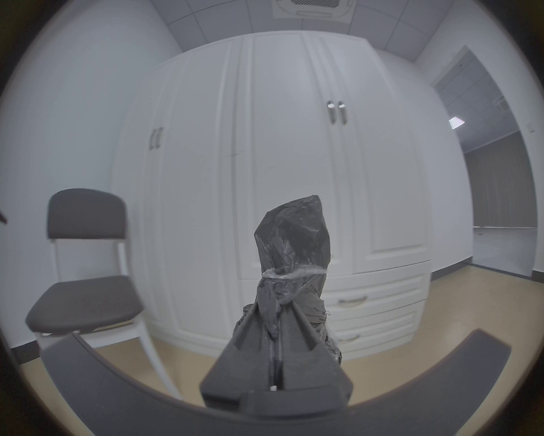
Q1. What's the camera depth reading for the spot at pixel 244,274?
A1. 485 mm

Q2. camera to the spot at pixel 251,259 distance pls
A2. 483 mm

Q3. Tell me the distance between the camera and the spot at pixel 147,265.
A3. 528 mm

